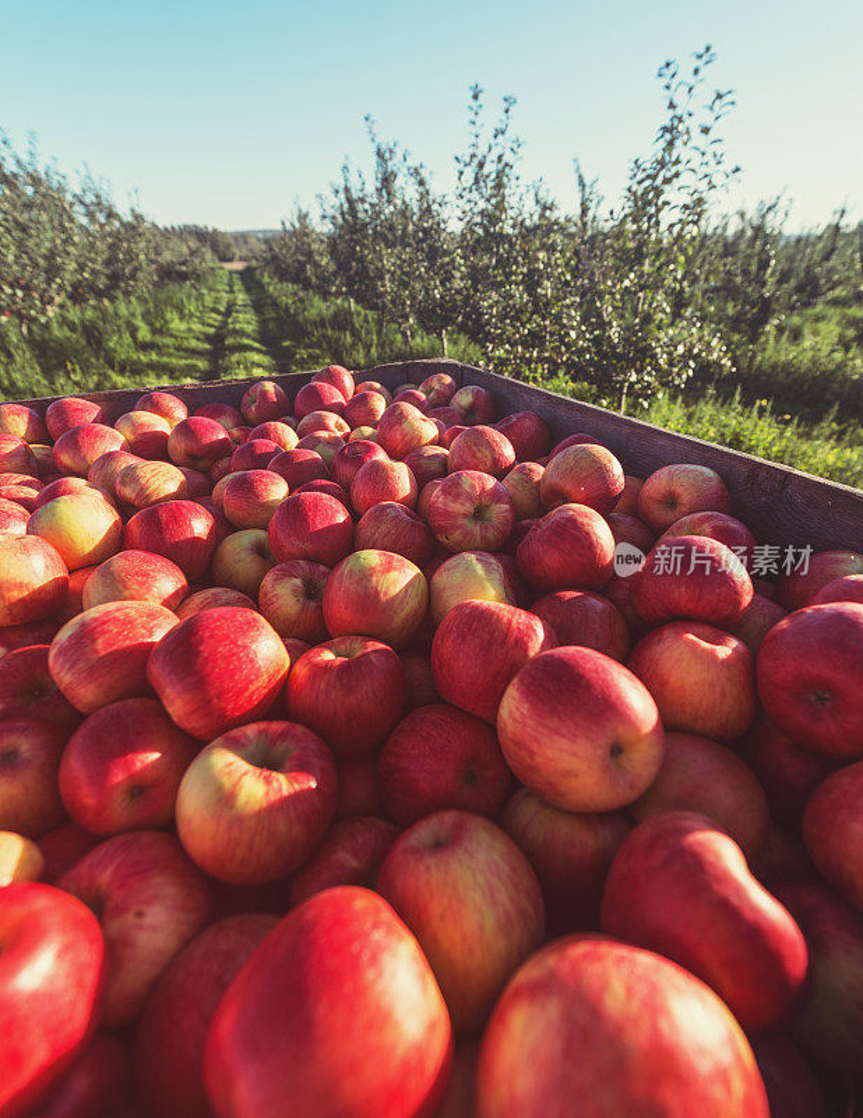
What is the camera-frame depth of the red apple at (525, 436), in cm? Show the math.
Edges: (512, 414), (541, 458)
True span across the view ≈ 5.7 cm
Span in the image = √((541 - 512)² + (458 - 414)²) = 53 px
Focal length ≈ 690 px
Depth = focal length × true span / span in the image = 690 × 5.7 / 53 = 74.2 cm
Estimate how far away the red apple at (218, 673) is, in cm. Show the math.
Edges: (158, 698), (282, 639)
True span across the view ≈ 7.7 cm
Span in the image = √((282 - 158)² + (698 - 639)²) = 137 px
Depth = focal length × true span / span in the image = 690 × 7.7 / 137 = 38.8 cm
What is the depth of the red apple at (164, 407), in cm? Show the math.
Edges: (142, 395), (187, 418)
True span across the view ≈ 6.3 cm
Span in the image = √((187 - 142)² + (418 - 395)²) = 51 px
Depth = focal length × true span / span in the image = 690 × 6.3 / 51 = 85.2 cm
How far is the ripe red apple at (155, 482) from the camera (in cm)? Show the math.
Edges: (114, 493), (184, 475)
True span across the view ≈ 6.5 cm
Span in the image = √((184 - 114)² + (493 - 475)²) = 72 px
Depth = focal length × true span / span in the image = 690 × 6.5 / 72 = 62.3 cm
